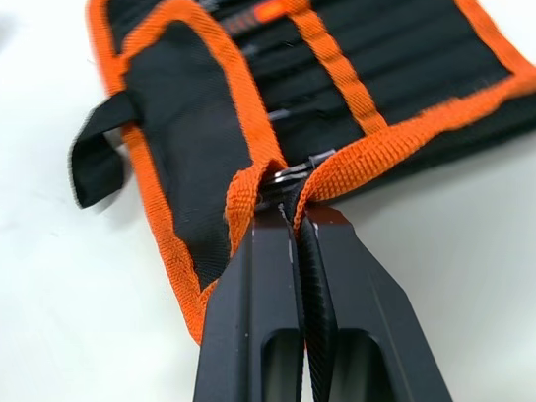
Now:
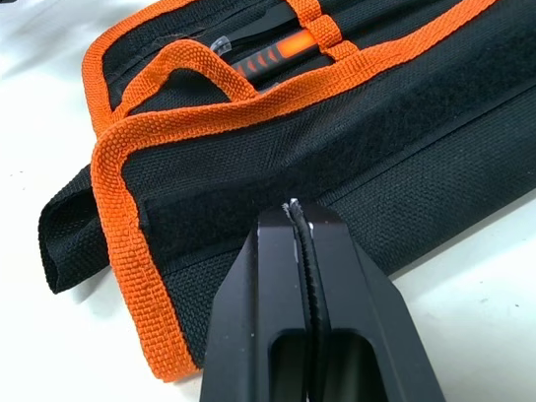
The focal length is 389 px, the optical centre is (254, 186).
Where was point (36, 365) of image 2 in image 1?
[26, 379]
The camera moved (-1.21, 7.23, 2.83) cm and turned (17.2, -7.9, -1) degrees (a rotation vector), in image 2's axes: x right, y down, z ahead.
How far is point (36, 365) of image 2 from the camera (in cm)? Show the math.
In image 1: (26, 379)
Lens distortion: small
With the camera's turn undone = (26, 379) rotated by (-17.2, 7.9, 1) degrees = (48, 527)
Parallax in y = 527 − 365 = 162 px
Pixels from centre = 527 − 186 = 341 px
Depth = (focal length × move down − pixels from centre × move ahead) / parallax = (389 × 7.23 − 341 × 2.83) / 162 = (2812.47 − 965.03) / 162 = 1847.44 / 162 = 11.4 cm
